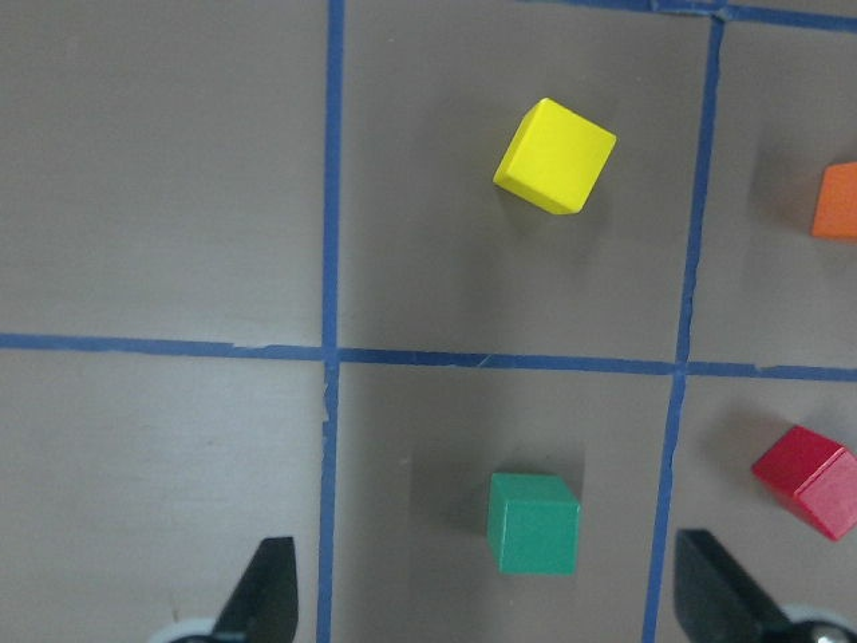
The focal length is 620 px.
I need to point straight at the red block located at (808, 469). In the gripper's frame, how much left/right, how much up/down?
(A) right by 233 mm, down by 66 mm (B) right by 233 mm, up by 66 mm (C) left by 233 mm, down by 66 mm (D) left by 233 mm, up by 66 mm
(A) right by 233 mm, down by 66 mm

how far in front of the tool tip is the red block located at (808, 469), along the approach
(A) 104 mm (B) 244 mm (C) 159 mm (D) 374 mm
(B) 244 mm

